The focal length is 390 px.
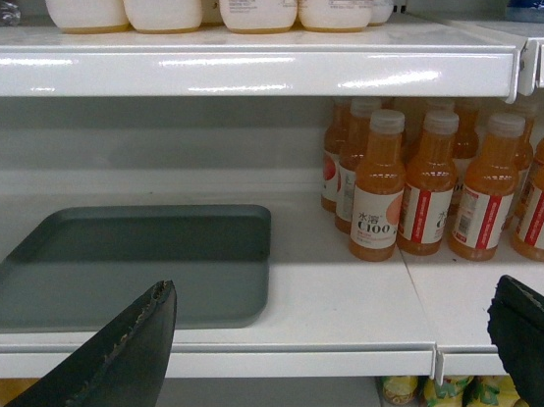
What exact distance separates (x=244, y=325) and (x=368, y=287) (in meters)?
0.160

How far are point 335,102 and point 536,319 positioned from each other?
517 mm

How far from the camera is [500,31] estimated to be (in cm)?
30.1

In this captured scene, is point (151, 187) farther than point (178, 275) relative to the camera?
Yes

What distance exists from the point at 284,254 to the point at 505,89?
1.130 ft

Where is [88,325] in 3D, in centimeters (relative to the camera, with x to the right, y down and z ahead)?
(-19.8, 13.2, 43.4)

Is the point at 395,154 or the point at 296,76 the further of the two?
the point at 395,154

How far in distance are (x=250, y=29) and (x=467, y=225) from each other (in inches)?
14.58

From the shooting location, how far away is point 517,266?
507 millimetres

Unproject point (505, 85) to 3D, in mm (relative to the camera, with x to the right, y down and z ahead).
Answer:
(163, -83, 265)

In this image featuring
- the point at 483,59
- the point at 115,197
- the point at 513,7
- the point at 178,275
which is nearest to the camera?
the point at 483,59

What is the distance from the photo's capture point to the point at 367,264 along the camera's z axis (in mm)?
517

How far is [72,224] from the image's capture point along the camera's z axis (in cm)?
62.4

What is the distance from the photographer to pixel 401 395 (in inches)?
24.30

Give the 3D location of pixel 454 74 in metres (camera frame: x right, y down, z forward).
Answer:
(0.126, -0.090, 0.264)

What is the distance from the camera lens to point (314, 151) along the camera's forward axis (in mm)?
649

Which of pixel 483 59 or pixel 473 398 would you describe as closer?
pixel 483 59

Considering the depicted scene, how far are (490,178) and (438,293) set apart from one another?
0.155 m

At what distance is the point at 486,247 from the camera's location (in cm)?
50.6

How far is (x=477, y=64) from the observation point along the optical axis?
261 mm

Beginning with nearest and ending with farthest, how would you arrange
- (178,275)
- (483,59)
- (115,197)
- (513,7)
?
(483,59)
(513,7)
(178,275)
(115,197)

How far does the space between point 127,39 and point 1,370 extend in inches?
14.22

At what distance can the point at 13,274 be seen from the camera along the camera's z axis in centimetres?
52.1
